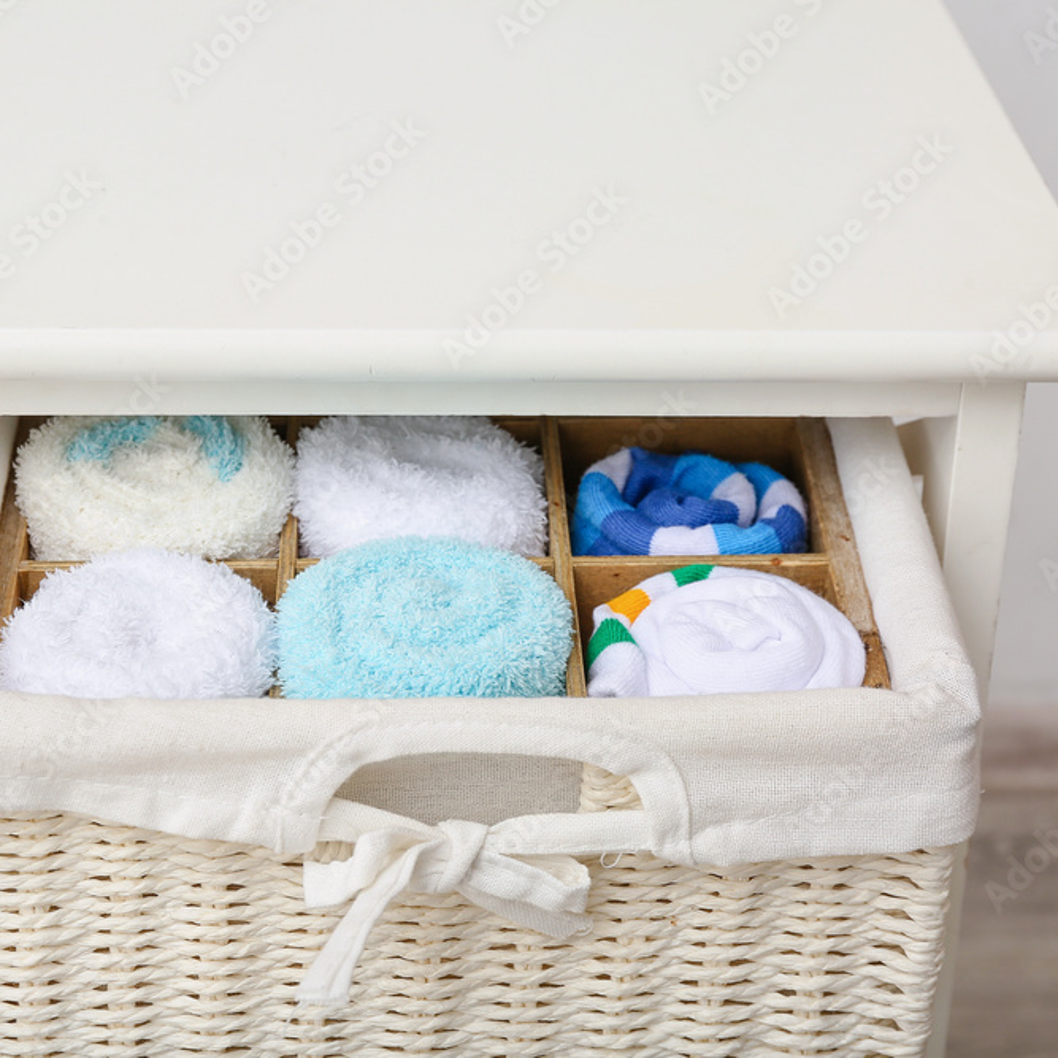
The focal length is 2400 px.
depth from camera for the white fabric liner 59.9 centimetres
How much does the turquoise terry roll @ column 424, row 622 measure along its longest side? 8.1 centimetres
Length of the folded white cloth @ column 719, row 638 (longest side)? 7.5 centimetres
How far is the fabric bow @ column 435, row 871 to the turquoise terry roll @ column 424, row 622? 8.0 centimetres
